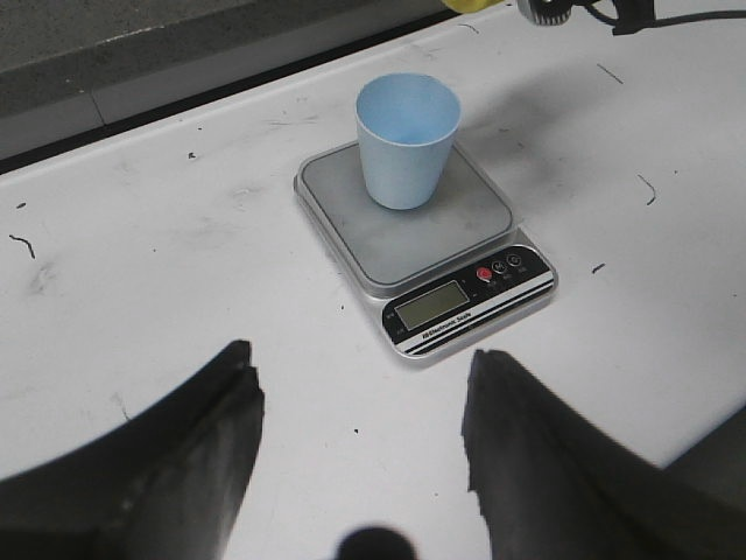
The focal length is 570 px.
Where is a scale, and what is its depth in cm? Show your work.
Location: (447, 271)
Opposite edges: (350, 278), (497, 189)
Size in the image = sqrt((497 - 350)^2 + (278 - 189)^2) = 172 px
True size: about 14.2 cm
Distance = focal length * true size / size in the image = 570 * 14.2 / 172 = 47.1 cm
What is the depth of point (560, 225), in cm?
49.7
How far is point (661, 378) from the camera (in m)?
0.415
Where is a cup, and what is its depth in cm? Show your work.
Location: (408, 111)
Opposite edges: (407, 74), (407, 208)
Size in the image = 208 - 74 = 134 px
True size: about 9.9 cm
Distance = focal length * true size / size in the image = 570 * 9.9 / 134 = 42.1 cm
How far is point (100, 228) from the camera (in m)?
0.481
